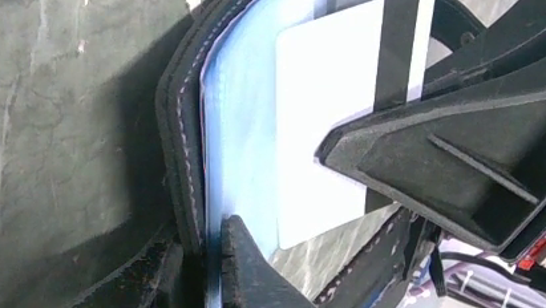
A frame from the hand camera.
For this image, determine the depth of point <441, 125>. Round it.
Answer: The depth of point <441, 125> is 0.19 m.
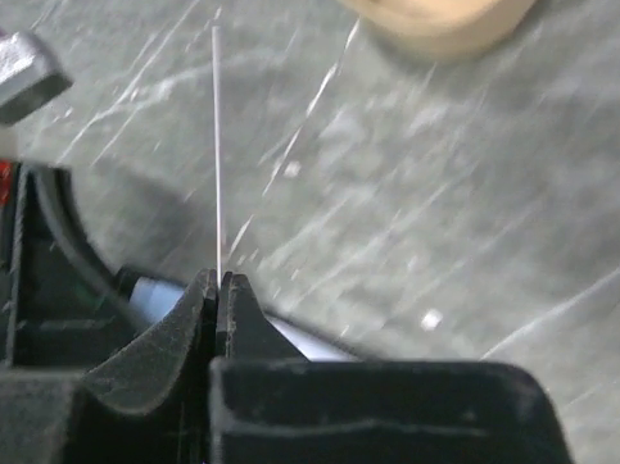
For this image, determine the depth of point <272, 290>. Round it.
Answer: The depth of point <272, 290> is 0.31 m.
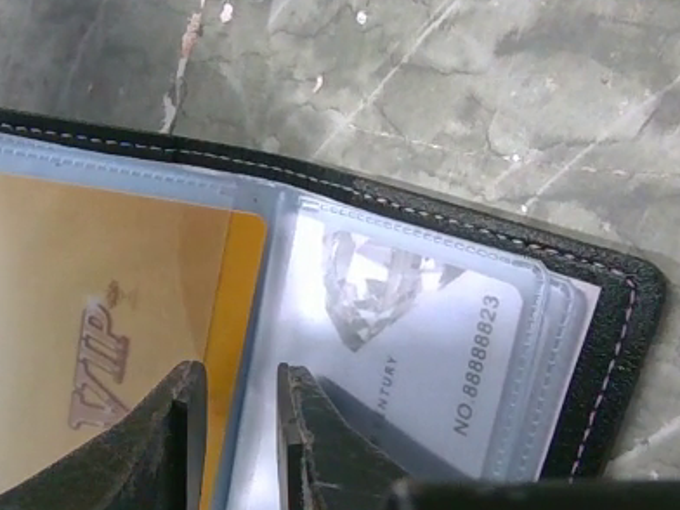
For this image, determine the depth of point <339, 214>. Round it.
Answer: The depth of point <339, 214> is 0.15 m.
